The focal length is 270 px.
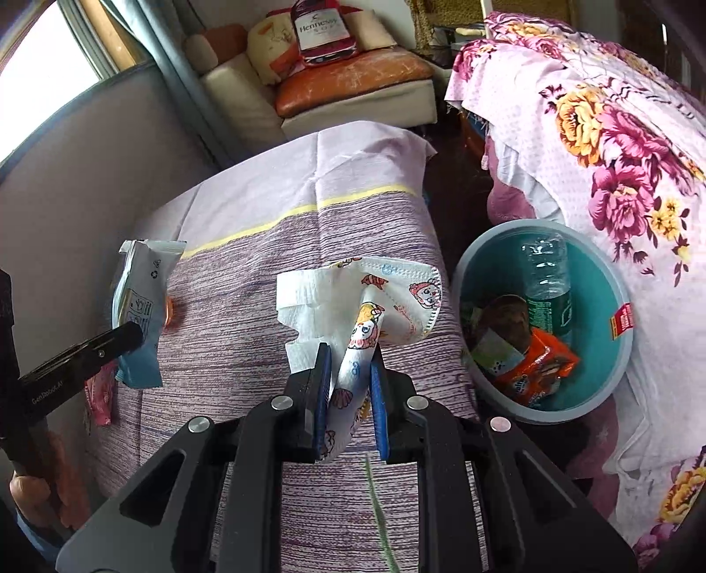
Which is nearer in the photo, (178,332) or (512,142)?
(178,332)

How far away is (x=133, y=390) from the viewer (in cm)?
25.3

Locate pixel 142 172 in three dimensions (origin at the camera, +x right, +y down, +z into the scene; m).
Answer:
(-0.671, -0.366, 0.639)

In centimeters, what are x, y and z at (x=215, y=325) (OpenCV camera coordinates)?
(-14.4, 4.4, 26.6)

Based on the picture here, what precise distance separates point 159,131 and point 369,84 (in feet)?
2.694

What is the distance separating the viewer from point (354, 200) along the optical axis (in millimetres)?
296

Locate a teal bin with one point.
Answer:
[618, 352]

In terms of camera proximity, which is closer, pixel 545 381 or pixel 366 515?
pixel 366 515

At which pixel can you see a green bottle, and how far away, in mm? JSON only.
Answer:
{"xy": [546, 291], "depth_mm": 253}

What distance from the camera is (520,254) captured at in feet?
0.941

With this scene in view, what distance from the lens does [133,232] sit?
498 millimetres

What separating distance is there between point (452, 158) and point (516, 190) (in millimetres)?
679

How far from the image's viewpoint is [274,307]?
0.256m

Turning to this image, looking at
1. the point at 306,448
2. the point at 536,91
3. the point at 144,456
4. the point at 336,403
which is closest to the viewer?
the point at 306,448

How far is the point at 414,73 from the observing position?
0.787 metres

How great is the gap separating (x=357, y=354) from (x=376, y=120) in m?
1.104

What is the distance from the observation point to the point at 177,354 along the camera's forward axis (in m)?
0.265

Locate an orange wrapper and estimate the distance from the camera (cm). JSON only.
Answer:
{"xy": [538, 370], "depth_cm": 25.1}

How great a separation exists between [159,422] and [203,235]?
0.269 m

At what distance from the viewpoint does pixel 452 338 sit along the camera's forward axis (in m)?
0.196

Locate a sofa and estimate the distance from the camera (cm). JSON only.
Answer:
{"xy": [353, 83], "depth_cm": 83.0}
